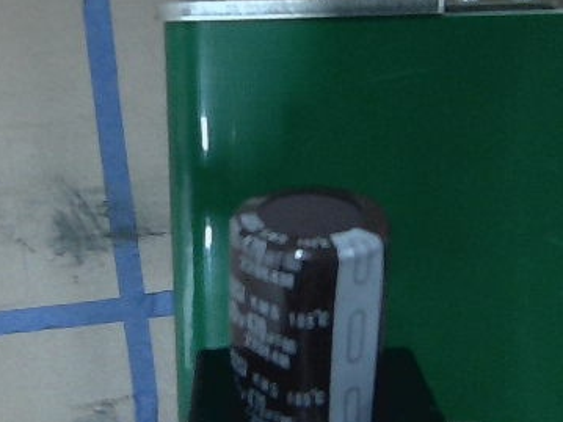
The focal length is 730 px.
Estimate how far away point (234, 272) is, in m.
0.141
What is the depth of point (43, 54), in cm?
27.8
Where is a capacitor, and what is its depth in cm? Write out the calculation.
Position in the image: (306, 280)
Edge pixels: (231, 337), (378, 341)
Size in pixels = sqrt((378 - 231)^2 + (341 - 337)^2) = 147 px
Real size: about 2.9 cm
Depth = focal length * real size / size in pixels = 730 * 2.9 / 147 = 14.4 cm
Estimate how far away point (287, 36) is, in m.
0.208
